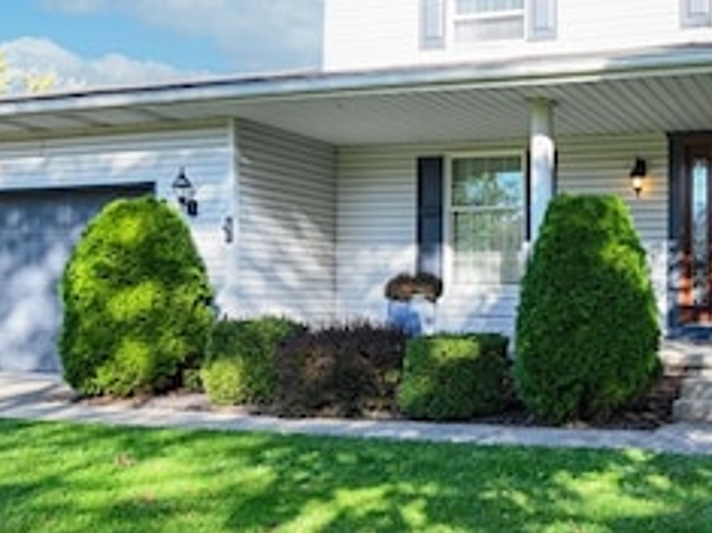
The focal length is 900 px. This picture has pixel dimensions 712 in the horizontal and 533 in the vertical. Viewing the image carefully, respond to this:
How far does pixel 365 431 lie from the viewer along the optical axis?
269 inches

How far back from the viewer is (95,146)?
11504 mm

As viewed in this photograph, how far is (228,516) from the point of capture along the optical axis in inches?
181

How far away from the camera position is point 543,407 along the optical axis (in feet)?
22.7

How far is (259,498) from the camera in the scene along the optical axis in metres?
4.89

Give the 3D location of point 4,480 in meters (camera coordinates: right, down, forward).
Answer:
(-1.82, 1.16, 5.66)

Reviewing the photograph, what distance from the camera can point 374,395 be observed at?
7916 mm

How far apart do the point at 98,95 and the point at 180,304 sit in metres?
2.53

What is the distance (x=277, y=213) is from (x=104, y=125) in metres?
2.15

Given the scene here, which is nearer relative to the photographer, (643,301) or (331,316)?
(643,301)

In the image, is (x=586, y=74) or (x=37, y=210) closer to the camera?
(x=586, y=74)

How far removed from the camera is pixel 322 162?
11.7m

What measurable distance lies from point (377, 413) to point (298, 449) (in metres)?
1.78

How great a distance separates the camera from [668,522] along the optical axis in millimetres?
3912

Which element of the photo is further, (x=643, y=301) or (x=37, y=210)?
(x=37, y=210)

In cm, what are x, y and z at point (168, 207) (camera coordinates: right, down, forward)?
(-173, -60, 972)

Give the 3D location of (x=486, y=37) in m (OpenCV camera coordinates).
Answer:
(1.54, -2.69, 10.48)

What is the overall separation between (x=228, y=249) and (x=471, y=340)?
12.3 ft

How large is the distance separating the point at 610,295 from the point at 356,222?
215 inches

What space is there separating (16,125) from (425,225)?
471cm

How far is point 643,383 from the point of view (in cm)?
689
